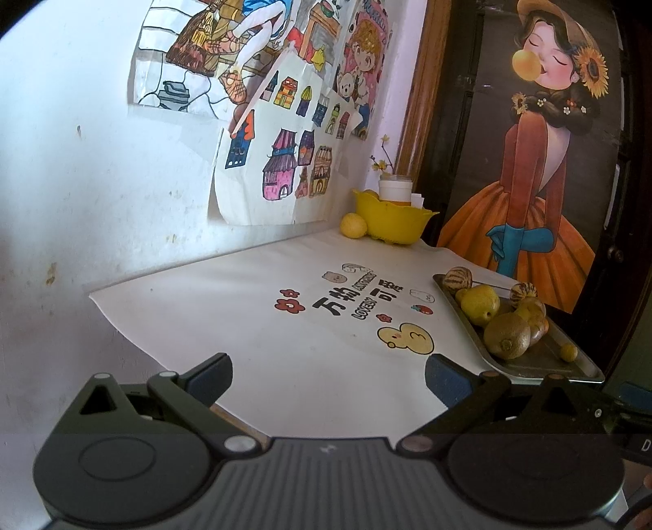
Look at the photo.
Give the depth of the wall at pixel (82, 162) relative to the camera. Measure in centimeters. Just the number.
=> 17.5
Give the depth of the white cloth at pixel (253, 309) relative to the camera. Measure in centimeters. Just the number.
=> 28.6
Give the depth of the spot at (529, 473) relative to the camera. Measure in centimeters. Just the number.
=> 4.1
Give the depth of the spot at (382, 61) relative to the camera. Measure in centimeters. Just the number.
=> 63.1
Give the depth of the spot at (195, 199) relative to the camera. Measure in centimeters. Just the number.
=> 32.0
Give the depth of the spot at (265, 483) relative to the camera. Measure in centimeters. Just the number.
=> 4.6
